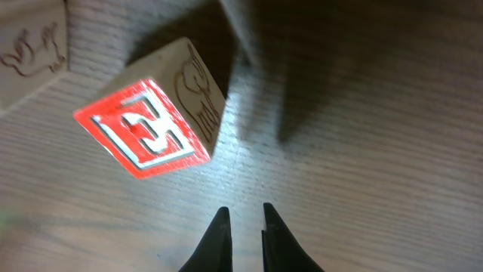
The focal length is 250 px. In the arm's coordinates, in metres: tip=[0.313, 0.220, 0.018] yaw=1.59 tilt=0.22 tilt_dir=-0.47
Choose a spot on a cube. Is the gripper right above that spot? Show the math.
Cube: at (153, 120)
Where the gripper would land: (245, 172)
Offset right in the picture ≈ -0.022 m
Offset up in the picture ≈ 0.049 m
Picture right, in the arm's axes = (cos(yaw), sin(yaw)) = (cos(1.59), sin(1.59)) = (-0.019, 1.000)
Picture up, in the arm's axes = (-sin(yaw), cos(yaw)) = (-1.000, -0.019)
Move = offset right × picture right + offset up × picture up = -0.022 × (-0.019, 1.000) + 0.049 × (-1.000, -0.019) = (-0.049, -0.023) m
New position = tip + move = (0.313, 0.220) + (-0.049, -0.023) = (0.264, 0.197) m
Length of the move = √((-0.049)² + (-0.023)²) = 0.054 m
Lined up (within 0.02 m)? 0.054 ≥ 0.02, so no
